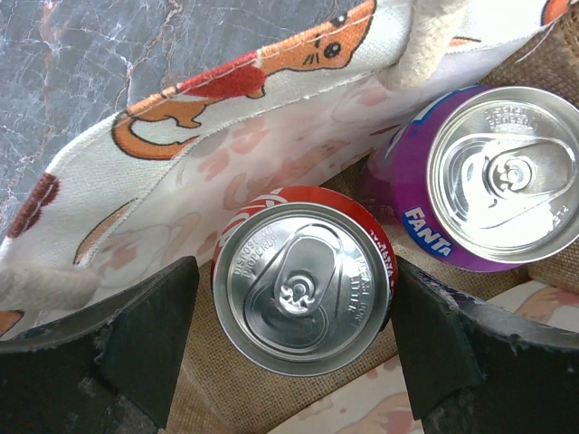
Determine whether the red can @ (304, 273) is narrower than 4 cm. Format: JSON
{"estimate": false}
